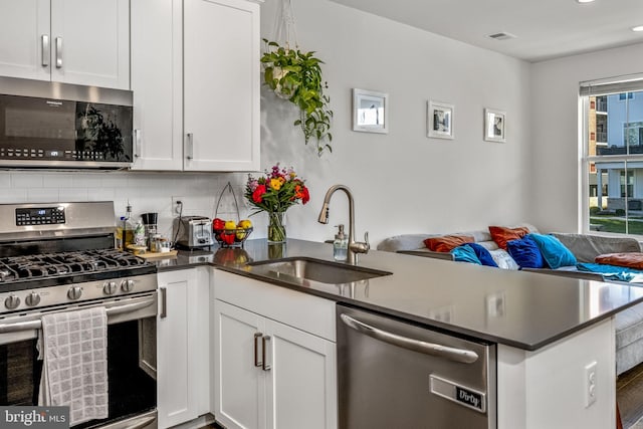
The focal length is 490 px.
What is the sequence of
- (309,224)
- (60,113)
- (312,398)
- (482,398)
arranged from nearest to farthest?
(482,398), (312,398), (60,113), (309,224)

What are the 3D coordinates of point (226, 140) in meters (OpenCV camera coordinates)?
(-0.56, -0.44, 2.91)

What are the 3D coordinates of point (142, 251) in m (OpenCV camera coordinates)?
(-0.96, 0.20, 2.64)

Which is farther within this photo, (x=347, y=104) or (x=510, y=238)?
(x=510, y=238)

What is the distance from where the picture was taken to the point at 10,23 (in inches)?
86.4

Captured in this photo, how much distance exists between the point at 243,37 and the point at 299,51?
23.7 inches

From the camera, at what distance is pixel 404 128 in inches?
173

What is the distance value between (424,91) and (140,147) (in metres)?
2.84

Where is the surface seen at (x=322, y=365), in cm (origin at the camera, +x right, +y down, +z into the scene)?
(0, 56, 183)

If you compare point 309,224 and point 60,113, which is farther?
point 309,224

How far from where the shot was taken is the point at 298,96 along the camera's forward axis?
3297mm

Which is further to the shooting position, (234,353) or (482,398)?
(234,353)

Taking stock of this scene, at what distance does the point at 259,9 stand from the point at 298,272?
168cm

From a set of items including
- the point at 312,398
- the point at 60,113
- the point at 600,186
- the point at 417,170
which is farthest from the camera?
the point at 600,186

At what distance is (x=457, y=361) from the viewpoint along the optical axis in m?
1.32

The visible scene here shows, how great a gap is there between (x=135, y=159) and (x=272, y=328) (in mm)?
1182

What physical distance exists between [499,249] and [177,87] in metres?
3.54

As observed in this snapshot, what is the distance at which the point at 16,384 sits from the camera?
1.95m

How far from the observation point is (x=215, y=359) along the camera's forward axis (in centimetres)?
249

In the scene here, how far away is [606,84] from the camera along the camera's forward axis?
5.38 metres

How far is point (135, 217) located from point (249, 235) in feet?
2.47

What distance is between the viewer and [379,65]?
13.6ft

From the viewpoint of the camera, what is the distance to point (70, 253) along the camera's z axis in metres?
2.51
